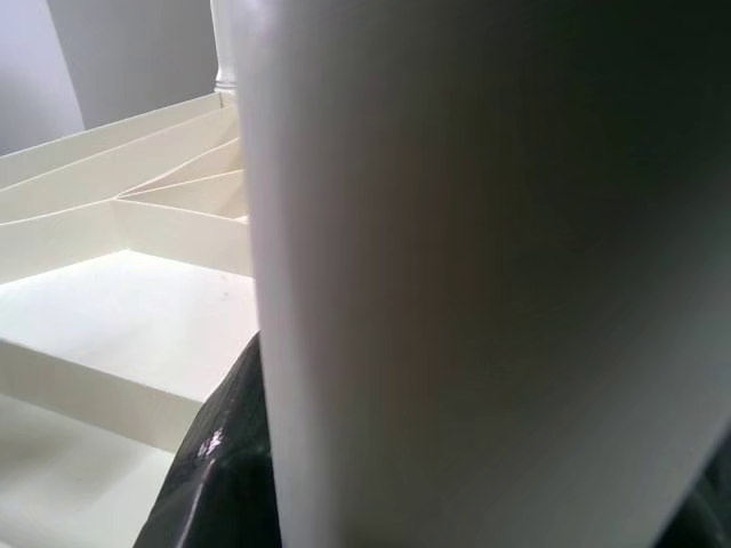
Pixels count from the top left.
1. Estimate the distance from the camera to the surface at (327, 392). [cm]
Roughly 5.4 cm from the viewpoint.
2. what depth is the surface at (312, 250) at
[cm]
Approximately 4.7 cm.
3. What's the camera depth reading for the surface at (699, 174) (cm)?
Somewhere near 4.2 cm.
